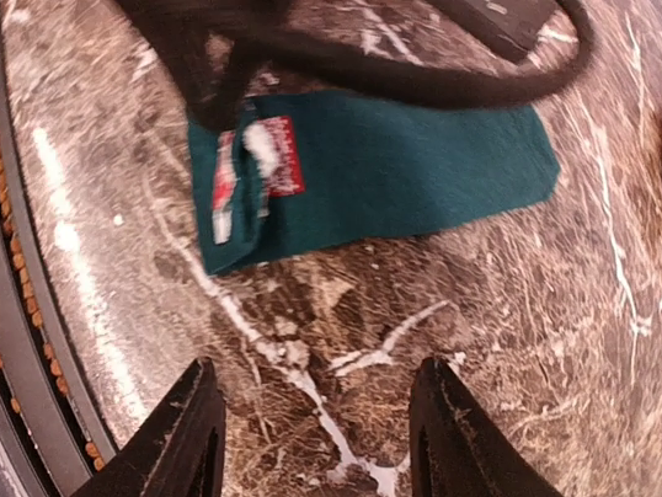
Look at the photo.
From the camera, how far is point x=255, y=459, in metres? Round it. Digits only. 0.18
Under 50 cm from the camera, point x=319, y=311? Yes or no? yes
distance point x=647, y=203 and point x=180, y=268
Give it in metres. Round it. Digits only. 0.35
